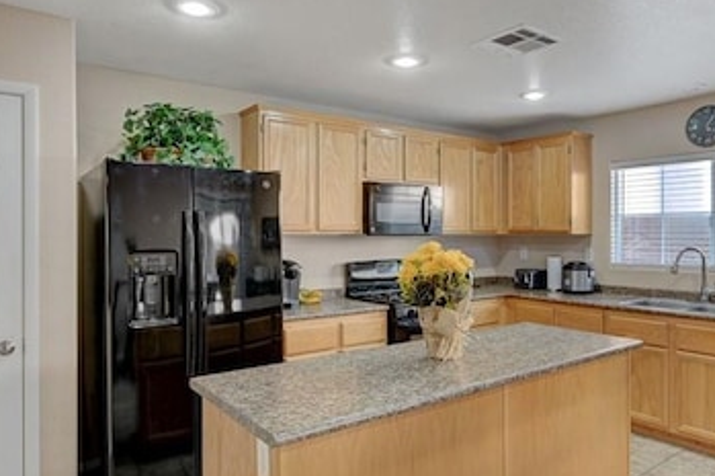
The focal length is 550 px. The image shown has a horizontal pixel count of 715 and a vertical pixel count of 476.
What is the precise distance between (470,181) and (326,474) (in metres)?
3.75

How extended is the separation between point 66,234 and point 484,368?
2038 millimetres

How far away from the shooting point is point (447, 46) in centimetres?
298

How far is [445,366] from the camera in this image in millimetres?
2052

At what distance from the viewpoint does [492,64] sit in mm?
3302

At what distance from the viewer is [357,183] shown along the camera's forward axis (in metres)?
4.22

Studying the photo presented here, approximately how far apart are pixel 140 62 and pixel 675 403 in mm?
4080

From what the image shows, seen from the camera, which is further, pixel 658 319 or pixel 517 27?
pixel 658 319

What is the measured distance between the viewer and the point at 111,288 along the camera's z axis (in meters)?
2.74

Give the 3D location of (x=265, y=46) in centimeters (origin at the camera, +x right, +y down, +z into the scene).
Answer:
(-50, -106, 303)

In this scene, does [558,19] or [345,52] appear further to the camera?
[345,52]

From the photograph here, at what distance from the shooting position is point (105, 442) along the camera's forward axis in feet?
9.10

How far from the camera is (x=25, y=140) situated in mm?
2562

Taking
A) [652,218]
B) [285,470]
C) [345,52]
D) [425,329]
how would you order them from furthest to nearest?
[652,218], [345,52], [425,329], [285,470]

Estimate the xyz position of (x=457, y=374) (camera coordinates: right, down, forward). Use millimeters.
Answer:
(361, 481, 1939)

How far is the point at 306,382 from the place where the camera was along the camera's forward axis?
1.87m

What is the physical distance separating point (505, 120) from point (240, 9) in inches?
122

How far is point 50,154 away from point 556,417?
2539 mm

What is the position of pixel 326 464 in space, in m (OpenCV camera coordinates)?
(-0.08, 0.64, 1.56)

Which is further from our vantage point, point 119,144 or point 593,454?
point 119,144

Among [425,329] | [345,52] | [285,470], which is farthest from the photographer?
[345,52]

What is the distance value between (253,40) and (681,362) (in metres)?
3.36

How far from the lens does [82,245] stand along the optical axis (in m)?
3.19
